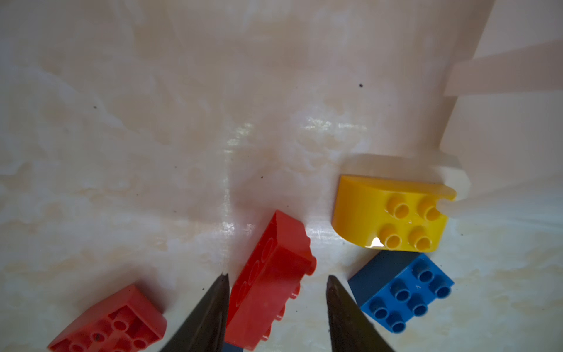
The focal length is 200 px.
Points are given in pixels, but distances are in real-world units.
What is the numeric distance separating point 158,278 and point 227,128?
0.345ft

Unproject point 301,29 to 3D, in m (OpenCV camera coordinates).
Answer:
(0.011, -0.063, 0.093)

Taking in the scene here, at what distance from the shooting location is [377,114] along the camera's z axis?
10.5 cm

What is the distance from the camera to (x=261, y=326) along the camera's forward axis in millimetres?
104

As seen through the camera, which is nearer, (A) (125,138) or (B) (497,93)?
(B) (497,93)

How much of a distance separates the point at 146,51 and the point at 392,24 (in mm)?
117

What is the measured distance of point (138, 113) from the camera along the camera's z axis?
101 millimetres

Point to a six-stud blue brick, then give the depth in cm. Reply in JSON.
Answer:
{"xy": [402, 292], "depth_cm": 11.4}

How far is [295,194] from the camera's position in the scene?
0.381 ft

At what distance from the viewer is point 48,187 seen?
111mm

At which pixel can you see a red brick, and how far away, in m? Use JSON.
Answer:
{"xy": [274, 253], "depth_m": 0.090}

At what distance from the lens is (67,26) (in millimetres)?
90

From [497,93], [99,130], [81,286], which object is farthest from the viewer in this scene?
[81,286]

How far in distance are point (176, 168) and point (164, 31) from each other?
6.2cm

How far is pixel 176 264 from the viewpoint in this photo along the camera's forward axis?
12.8 centimetres

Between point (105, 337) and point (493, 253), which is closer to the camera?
point (105, 337)

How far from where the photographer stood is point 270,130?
0.106 meters

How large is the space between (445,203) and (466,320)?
0.129 m

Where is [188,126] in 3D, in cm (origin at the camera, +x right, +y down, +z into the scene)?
(-4.7, -2.2, 10.4)

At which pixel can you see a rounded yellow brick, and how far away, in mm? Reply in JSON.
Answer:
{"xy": [391, 208], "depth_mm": 97}
